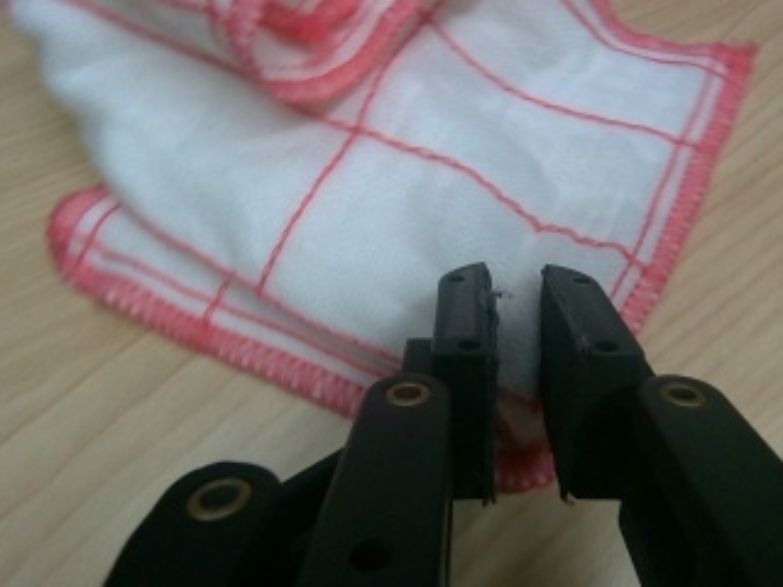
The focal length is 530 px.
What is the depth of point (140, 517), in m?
0.104
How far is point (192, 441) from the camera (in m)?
0.111
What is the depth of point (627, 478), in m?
0.075
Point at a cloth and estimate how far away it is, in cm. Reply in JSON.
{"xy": [348, 147], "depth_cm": 13.3}
